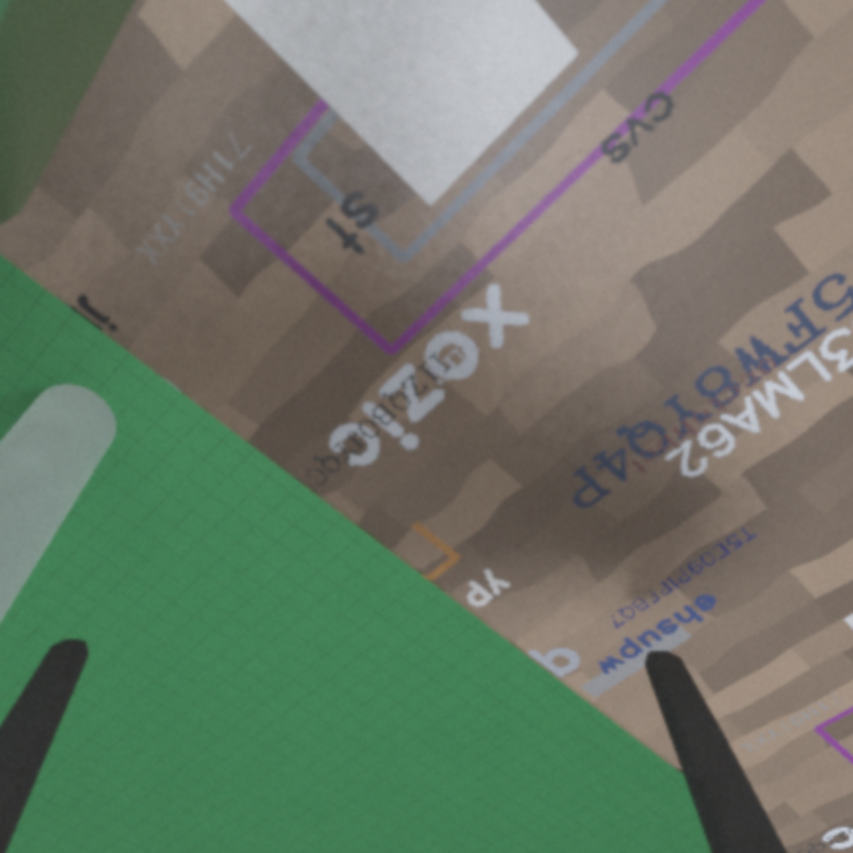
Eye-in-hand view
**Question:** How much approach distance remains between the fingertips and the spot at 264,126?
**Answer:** 0.8 inches

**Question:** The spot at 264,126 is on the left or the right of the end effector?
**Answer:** left

